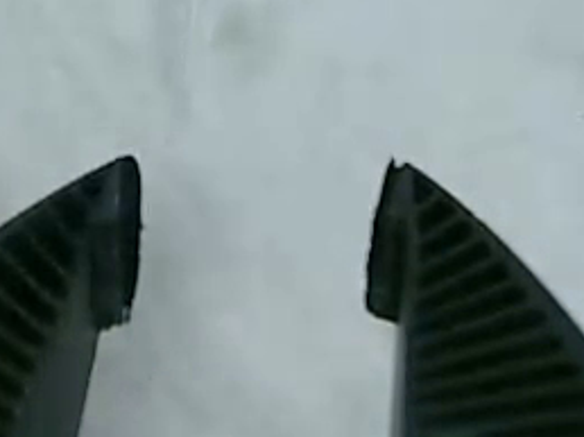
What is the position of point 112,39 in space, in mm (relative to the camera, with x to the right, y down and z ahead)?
(-34, -34, 188)

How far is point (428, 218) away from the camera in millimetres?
129

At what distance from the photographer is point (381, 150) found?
0.185 m

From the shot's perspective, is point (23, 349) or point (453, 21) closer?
point (23, 349)

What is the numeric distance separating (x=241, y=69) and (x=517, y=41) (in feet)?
0.166

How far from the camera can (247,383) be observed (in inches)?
7.05

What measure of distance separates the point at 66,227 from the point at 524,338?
5.4 cm

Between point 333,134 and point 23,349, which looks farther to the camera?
point 333,134

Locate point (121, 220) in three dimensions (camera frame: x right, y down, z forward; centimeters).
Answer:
(-2.1, 0.0, 12.7)

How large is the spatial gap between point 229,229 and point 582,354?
0.294 ft

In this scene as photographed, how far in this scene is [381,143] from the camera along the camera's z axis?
0.185 meters

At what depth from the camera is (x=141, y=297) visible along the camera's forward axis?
0.181 m

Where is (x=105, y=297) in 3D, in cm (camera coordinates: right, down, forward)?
(-2.3, 1.0, 12.8)

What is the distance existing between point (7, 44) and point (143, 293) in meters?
0.054

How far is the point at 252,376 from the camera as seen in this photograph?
0.179m

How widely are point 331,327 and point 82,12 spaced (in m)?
0.074

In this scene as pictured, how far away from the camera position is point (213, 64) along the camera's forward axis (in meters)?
0.188

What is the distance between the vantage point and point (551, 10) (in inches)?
7.44

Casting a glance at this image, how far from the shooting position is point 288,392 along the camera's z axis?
0.179 metres

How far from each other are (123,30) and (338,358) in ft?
0.235

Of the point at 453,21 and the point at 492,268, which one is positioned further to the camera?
the point at 453,21
